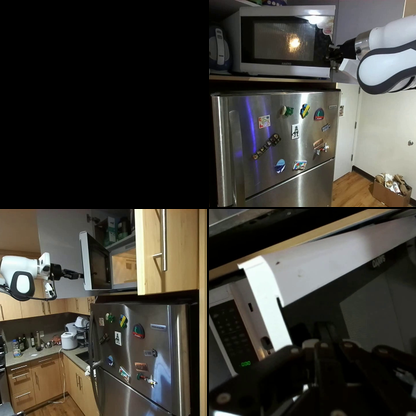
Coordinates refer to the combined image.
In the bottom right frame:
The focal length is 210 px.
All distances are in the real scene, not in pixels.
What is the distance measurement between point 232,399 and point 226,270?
42.4 cm

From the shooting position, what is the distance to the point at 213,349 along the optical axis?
693 mm

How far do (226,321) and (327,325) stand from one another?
42.4 centimetres

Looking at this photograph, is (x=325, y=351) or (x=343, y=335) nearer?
(x=325, y=351)

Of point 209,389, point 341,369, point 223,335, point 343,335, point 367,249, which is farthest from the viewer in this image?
point 209,389

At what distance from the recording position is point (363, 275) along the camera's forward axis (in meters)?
0.270

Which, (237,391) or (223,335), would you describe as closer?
(237,391)

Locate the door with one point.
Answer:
(317, 275)

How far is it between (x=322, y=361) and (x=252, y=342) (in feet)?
1.494

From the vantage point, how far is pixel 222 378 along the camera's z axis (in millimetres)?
690

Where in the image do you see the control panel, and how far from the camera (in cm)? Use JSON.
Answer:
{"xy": [232, 335], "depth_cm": 52.8}

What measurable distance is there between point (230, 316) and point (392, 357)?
0.466 meters

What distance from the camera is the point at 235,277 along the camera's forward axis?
0.525m

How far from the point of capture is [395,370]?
0.404 feet

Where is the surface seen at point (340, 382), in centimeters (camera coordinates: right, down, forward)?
(1.2, 2.9, 9.1)

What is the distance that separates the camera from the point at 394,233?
359mm

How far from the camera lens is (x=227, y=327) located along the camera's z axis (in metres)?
0.523

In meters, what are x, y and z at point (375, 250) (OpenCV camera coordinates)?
(0.083, -0.083, 0.296)

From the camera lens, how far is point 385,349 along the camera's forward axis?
0.128 metres
